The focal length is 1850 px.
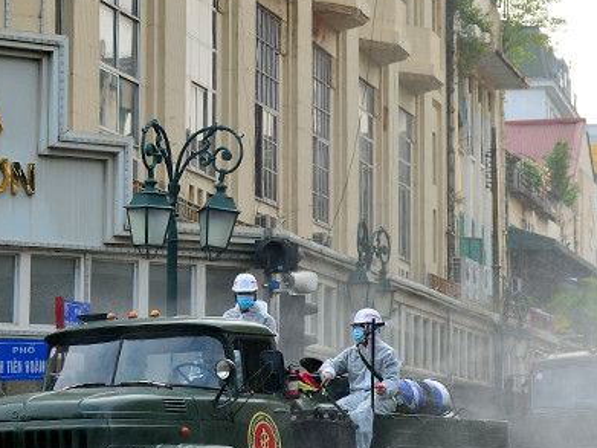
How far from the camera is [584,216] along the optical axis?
76465 millimetres

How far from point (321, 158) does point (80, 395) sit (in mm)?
21888

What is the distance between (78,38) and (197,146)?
4.59 metres

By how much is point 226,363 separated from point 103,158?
10466mm

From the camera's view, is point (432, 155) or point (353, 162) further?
point (432, 155)

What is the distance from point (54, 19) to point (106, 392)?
11504 millimetres

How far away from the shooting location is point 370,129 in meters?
39.3

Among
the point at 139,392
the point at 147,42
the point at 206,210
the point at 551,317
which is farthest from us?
the point at 551,317

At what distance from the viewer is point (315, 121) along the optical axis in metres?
35.5

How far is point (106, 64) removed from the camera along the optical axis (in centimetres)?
2619

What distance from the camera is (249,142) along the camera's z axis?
3110 centimetres

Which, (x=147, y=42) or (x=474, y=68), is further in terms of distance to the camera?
(x=474, y=68)

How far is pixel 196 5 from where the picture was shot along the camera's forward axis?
29.3 m

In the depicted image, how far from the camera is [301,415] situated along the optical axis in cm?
1527

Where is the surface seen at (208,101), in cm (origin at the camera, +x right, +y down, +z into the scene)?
(-145, -197, 2977)

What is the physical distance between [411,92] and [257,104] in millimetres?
11657

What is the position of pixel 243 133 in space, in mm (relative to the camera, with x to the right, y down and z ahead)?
(-913, -1495, 30693)

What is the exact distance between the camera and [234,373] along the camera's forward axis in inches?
565

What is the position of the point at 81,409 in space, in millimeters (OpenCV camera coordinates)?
(-1614, 1377, 13662)

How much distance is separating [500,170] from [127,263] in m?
31.6

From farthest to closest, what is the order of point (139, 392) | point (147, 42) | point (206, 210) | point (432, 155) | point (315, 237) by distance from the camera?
point (432, 155)
point (315, 237)
point (147, 42)
point (206, 210)
point (139, 392)

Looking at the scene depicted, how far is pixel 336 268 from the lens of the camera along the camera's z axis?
3114 centimetres

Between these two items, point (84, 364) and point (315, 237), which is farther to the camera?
point (315, 237)
